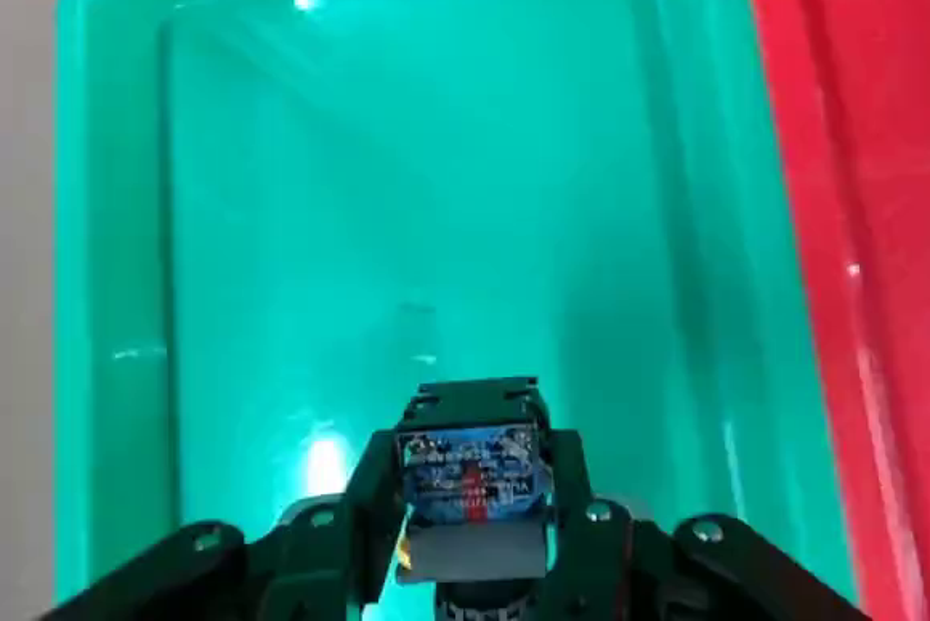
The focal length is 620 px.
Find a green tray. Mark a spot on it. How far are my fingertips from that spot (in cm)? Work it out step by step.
Where the fingertips would meet: pixel (481, 456), depth ≈ 15.6 cm
Green tray: pixel (411, 116), depth ≈ 24.7 cm
Ahead = object depth − fingertip depth = 24.7 − 15.6 = 9.1 cm
Right of the fingertips ≈ -3.3 cm
Down from the fingertips ≈ -10.3 cm
Straight-line distance = √(ahead² + right² + down²) = √(9.1² + (-3.3)² + (-10.3)²) = 14.1 cm
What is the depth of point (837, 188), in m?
0.214
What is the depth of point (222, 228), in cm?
25.6
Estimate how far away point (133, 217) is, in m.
0.251
